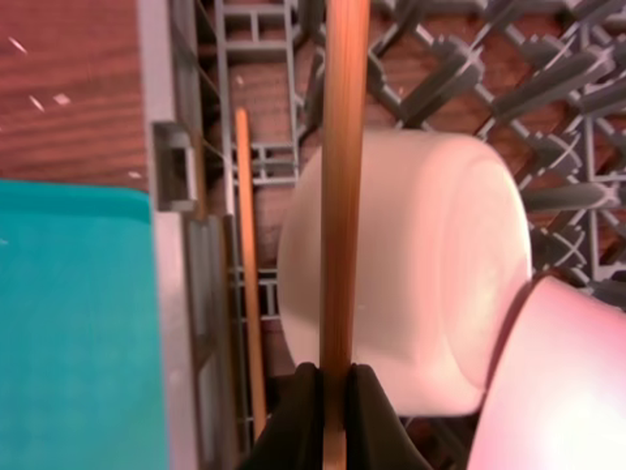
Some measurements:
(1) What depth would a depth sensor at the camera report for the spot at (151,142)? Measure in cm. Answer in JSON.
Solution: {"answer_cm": 13.7}
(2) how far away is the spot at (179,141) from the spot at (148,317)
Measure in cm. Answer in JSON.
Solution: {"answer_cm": 12.3}
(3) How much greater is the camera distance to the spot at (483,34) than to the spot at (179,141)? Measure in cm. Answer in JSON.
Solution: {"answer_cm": 8.5}
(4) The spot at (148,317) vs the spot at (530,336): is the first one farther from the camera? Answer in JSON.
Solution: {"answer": true}
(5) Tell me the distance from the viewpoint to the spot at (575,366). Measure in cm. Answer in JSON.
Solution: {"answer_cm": 13.4}
